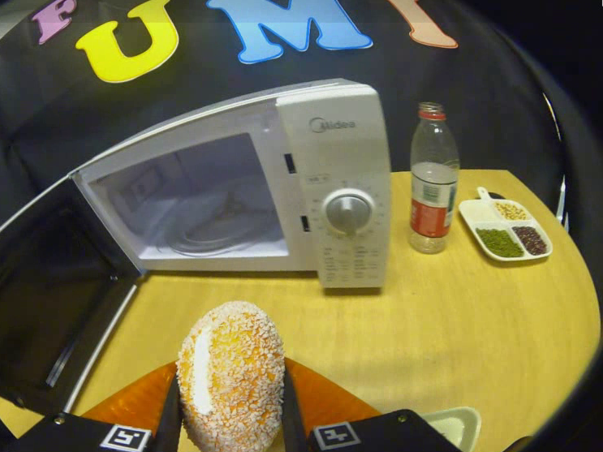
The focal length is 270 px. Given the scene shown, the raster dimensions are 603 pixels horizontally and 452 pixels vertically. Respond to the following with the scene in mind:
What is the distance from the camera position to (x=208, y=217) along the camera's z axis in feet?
1.385

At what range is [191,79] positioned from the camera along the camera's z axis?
50.3 cm

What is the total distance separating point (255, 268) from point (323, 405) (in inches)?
10.74

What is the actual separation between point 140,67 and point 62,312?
2.142 ft

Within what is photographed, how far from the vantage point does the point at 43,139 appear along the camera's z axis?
0.473 metres

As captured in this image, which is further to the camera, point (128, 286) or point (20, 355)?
point (128, 286)

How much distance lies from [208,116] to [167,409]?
0.773 ft

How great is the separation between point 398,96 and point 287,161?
508 millimetres

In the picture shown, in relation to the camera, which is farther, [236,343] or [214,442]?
[236,343]

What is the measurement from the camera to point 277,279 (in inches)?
13.92

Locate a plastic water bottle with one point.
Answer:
(433,177)

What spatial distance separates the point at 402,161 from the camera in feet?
2.100

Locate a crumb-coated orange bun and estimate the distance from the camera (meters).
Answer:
[232,380], 0.095 meters

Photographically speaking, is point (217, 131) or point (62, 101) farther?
point (62, 101)

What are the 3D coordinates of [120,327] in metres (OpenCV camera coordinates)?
(-0.267, 0.173, 0.295)

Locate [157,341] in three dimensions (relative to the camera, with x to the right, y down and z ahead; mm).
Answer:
(-183, 174, 274)

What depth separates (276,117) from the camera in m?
0.199

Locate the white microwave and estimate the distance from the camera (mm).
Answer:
(333,169), 200 mm

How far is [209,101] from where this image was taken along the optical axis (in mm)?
546

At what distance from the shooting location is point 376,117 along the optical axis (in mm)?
167
